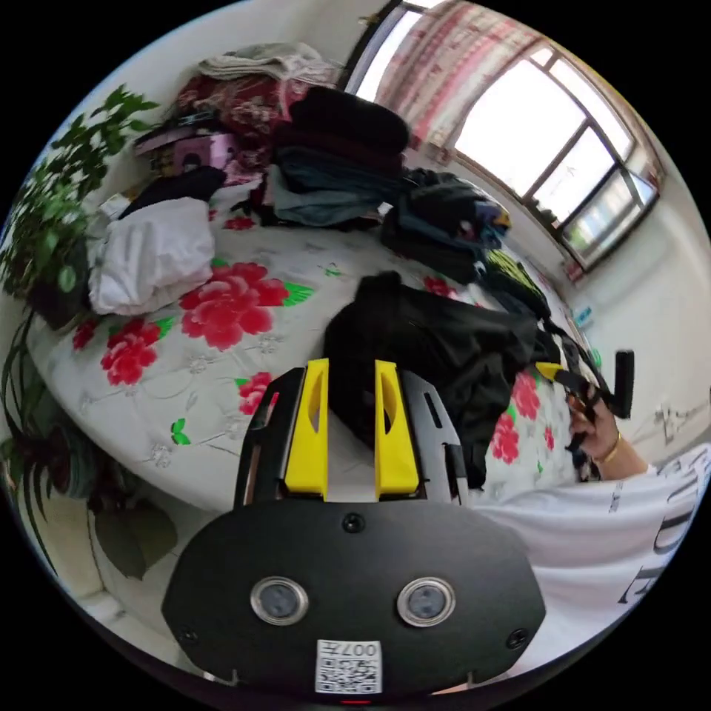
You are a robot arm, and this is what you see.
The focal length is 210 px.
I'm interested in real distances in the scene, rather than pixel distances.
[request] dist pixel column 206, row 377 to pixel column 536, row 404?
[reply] Approximately 846 mm.
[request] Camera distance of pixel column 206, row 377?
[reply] Approximately 259 mm.
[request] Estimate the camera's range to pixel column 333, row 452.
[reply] Approximately 280 mm.
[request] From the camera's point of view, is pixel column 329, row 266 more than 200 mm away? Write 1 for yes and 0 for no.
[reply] 1
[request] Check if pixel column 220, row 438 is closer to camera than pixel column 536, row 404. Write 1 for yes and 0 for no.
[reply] 1
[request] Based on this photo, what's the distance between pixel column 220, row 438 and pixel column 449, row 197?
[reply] Approximately 681 mm.
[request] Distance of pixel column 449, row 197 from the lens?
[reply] Approximately 399 mm.
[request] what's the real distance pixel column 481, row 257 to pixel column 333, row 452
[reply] Approximately 714 mm.
